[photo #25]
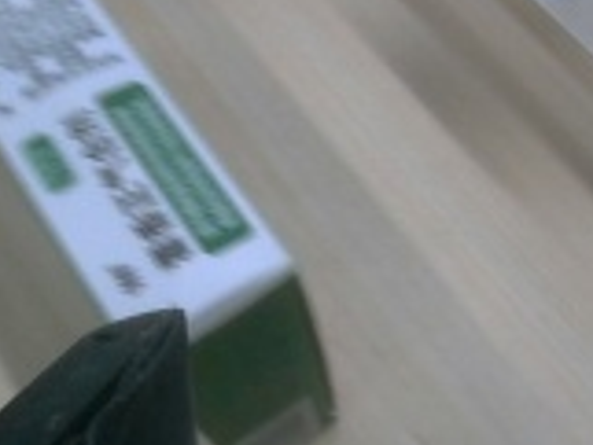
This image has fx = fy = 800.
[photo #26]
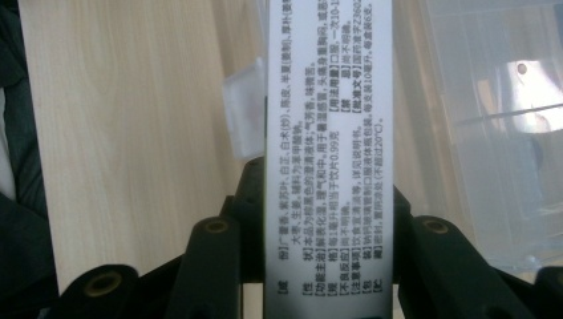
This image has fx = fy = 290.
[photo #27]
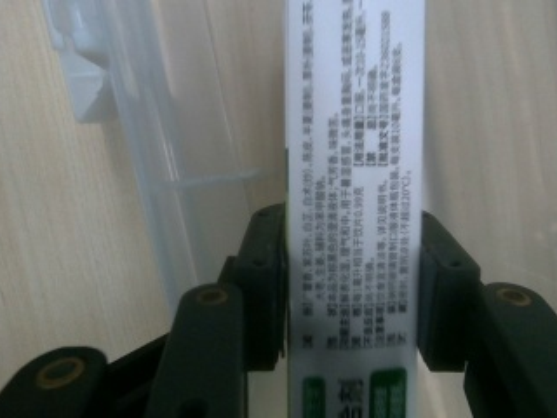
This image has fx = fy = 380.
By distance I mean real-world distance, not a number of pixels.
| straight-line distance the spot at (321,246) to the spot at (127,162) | 13.2 cm. |
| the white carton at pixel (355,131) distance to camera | 7.8 cm. |
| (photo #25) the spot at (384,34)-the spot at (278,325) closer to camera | The spot at (278,325). |
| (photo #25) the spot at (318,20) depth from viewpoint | 27.0 cm. |
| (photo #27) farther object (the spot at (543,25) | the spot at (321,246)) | The spot at (543,25). |
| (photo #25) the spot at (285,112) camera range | 25.2 cm. |
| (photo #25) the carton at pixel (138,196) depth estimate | 13.0 cm. |
